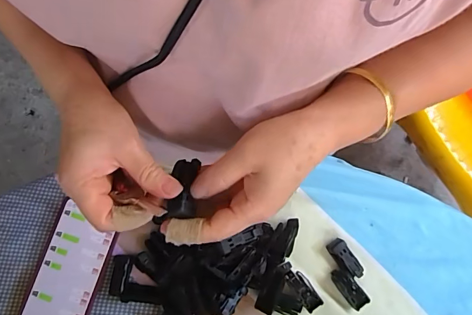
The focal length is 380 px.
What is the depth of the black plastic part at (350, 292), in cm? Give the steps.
Edge pixels: (334, 269), (363, 306)
Physical span ≈ 5.5 cm
Span in pixels = √((363 - 334)² + (306 - 269)²) = 47 px
Depth = focal length × physical span / span in pixels = 380 × 5.5 / 47 = 44.5 cm
